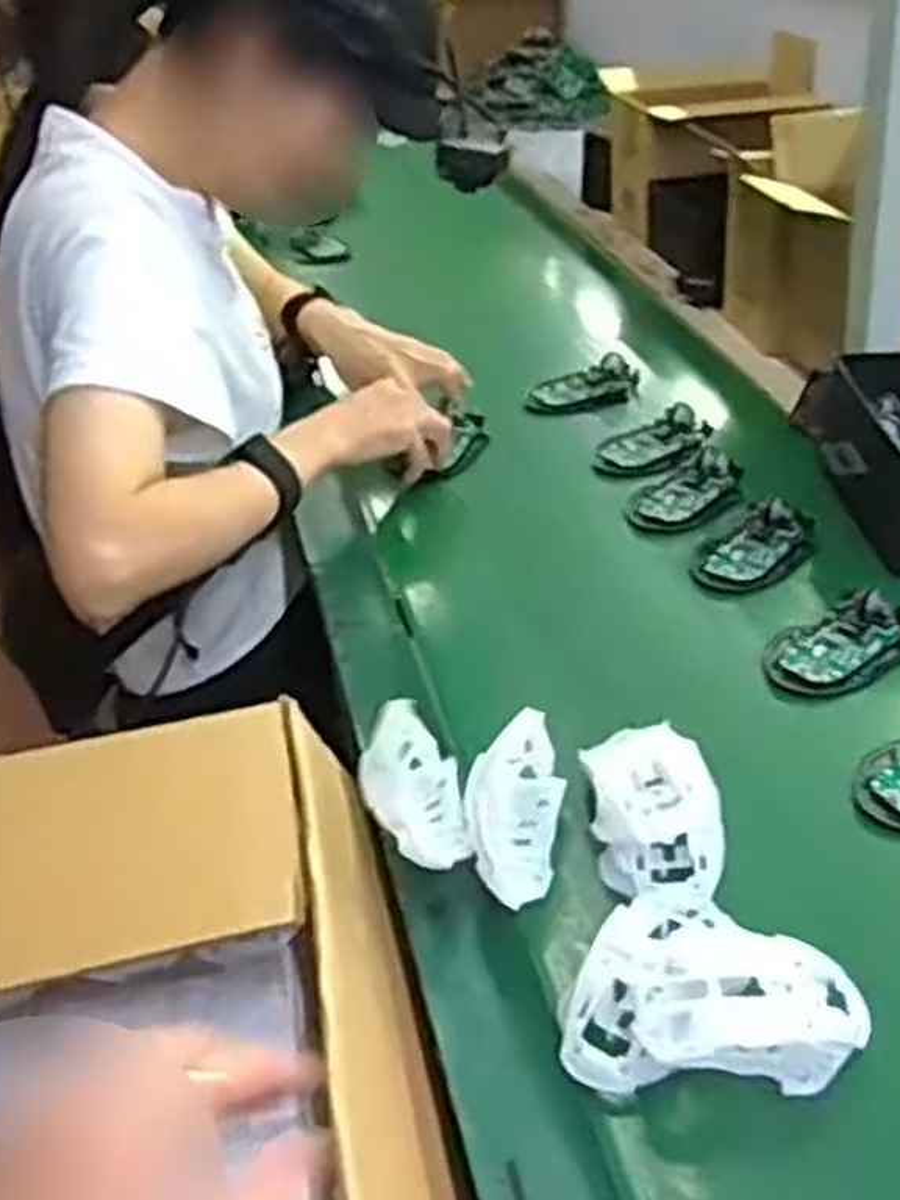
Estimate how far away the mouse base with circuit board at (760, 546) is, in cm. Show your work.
Edge pixels: (705, 590), (805, 514)
Real size ≈ 9.5 cm
Size in the image = √((805 − 705)² + (590 − 514)²) = 126 px
Focal length ≈ 1200 px
Distance from the camera = focal length × real size ÷ size in the image = 1200 × 9.5 ÷ 126 = 90.5 cm
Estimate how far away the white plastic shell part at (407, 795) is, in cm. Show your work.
Edge pixels: (372, 726), (470, 859)
Real size ≈ 9.0 cm
Size in the image = √((470 − 372)² + (859 − 726)²) = 165 px
Distance from the camera = focal length × real size ÷ size in the image = 1200 × 9.0 ÷ 165 = 65.5 cm
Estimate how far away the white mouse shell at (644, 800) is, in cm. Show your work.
Edge pixels: (652, 724), (652, 891)
Real size ≈ 8.9 cm
Size in the image = 891 − 724 = 167 px
Distance from the camera = focal length × real size ÷ size in the image = 1200 × 8.9 ÷ 167 = 64.0 cm
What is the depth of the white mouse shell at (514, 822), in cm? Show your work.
Edge pixels: (531, 707), (502, 905)
Real size ≈ 10.7 cm
Size in the image = √((531 − 502)² + (905 − 707)²) = 200 px
Distance from the camera = focal length × real size ÷ size in the image = 1200 × 10.7 ÷ 200 = 64.2 cm
